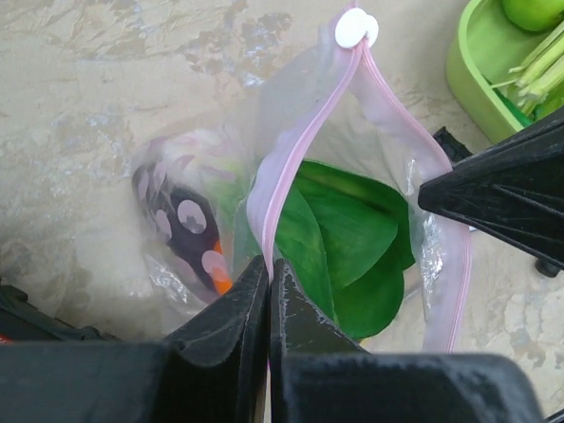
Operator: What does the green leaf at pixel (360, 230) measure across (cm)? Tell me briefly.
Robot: 4 centimetres or so.
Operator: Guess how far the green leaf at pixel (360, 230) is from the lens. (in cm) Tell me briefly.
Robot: Its depth is about 23 centimetres.
